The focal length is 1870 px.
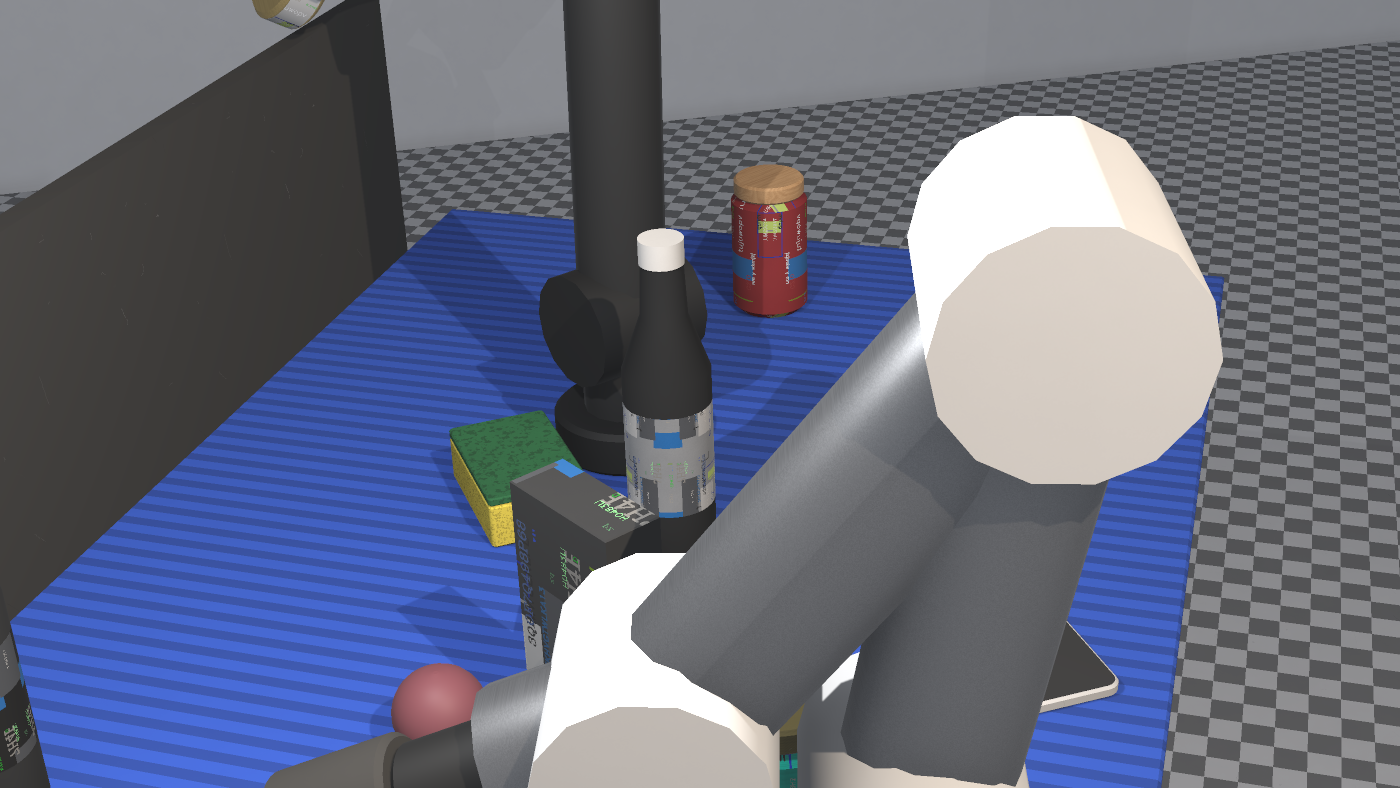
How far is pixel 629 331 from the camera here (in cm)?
133.3

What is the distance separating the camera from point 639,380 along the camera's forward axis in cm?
121.2

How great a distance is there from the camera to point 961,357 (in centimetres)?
65.1

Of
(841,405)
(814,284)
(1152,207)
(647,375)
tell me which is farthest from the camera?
(814,284)

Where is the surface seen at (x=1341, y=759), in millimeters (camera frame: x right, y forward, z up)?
(864, 2512, -492)

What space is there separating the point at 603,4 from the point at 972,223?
2.039 feet

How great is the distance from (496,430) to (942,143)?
3.418m

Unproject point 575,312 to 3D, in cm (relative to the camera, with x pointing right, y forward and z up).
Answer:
(-8.9, 134.0, 5.9)

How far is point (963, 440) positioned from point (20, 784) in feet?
2.112

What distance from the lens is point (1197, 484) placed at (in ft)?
4.428

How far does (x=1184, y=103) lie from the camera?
4843mm

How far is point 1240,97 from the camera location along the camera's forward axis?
4870 mm

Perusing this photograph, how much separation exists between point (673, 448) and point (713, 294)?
1.482 ft

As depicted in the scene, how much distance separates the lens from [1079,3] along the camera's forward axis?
16.310 ft

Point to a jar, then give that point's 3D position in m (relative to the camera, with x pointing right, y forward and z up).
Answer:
(769,240), at (0.059, 1.575, 0.130)

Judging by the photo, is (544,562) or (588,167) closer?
(544,562)

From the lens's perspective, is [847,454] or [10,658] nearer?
[847,454]

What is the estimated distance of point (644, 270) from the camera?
1.191 meters
